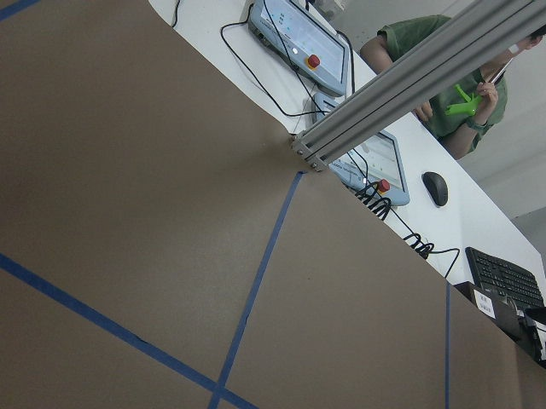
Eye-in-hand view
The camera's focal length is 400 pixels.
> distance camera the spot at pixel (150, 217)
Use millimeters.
430 millimeters
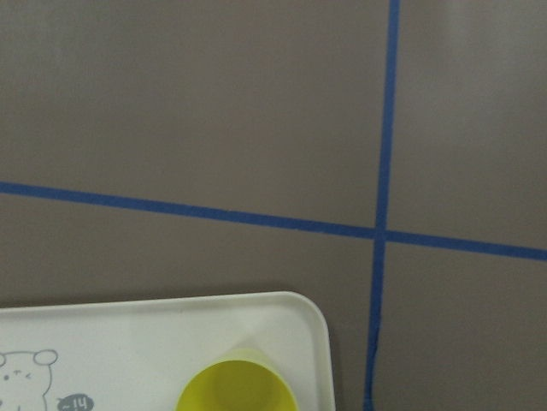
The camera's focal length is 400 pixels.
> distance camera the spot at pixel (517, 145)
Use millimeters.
358 millimeters
